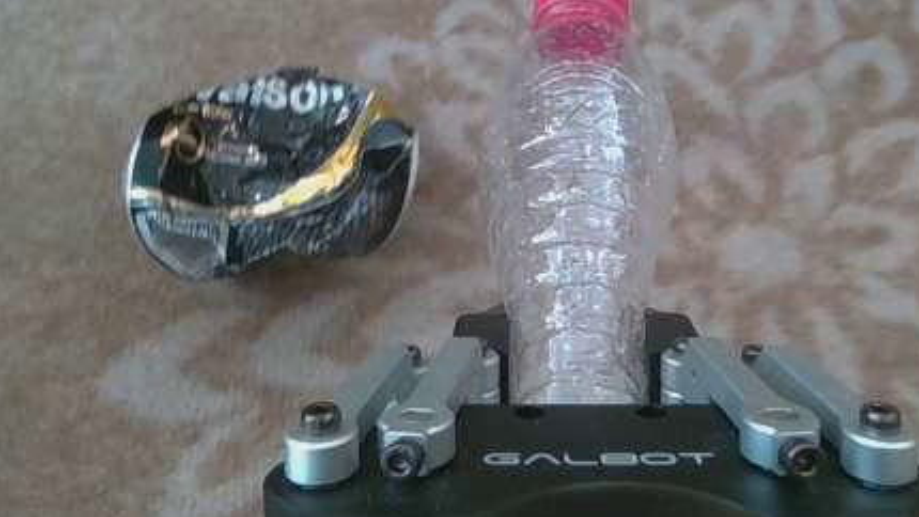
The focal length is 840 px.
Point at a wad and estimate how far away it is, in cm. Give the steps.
Pixel: (266, 174)
Edges: (125, 193), (418, 146)
Apparent size = sqrt((418 - 125)^2 + (193 - 146)^2) = 297 px
True size ≈ 9.9 cm
Distance = focal length * true size / apparent size = 840 * 9.9 / 297 = 28.0 cm
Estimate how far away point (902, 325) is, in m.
0.28
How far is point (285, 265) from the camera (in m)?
0.31
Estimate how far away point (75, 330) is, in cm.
29.5
